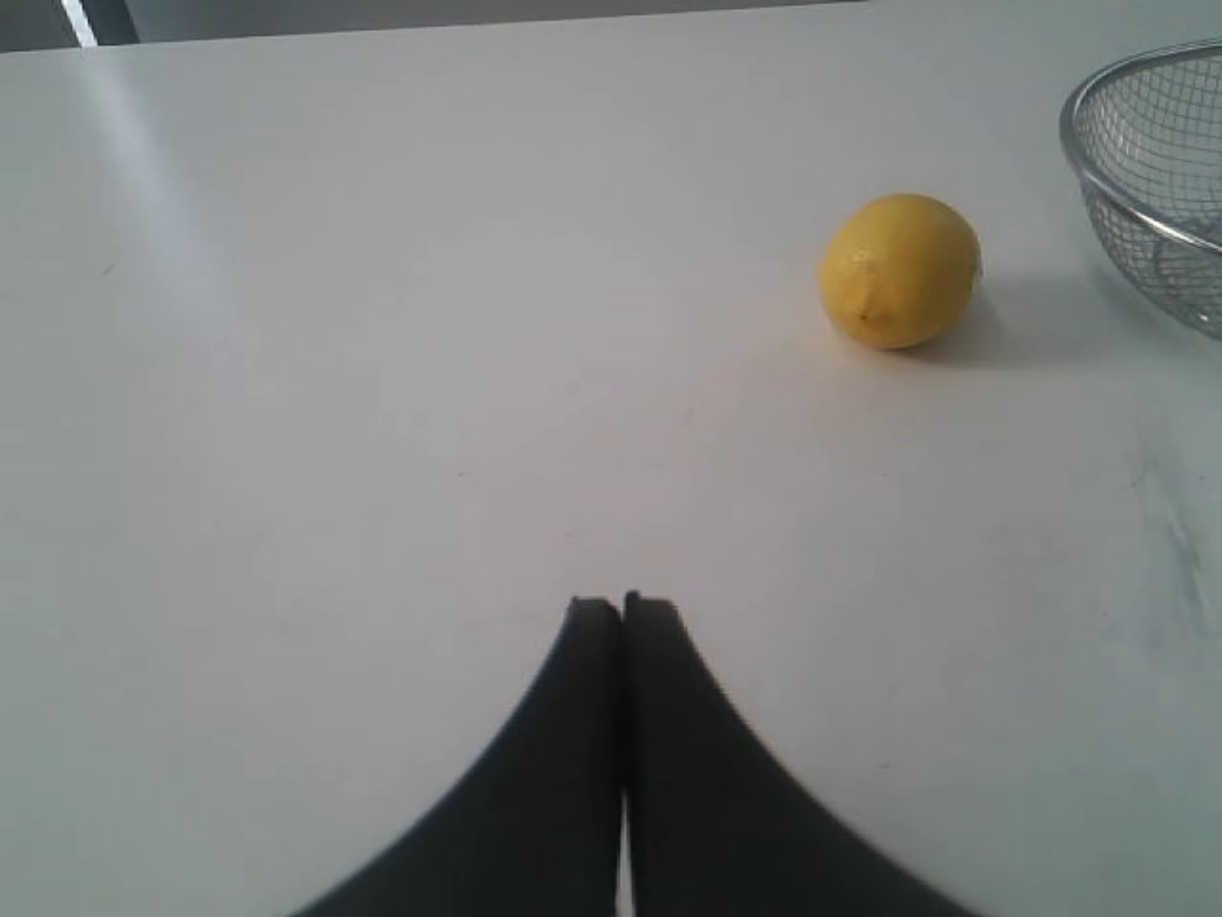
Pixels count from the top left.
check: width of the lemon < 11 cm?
yes
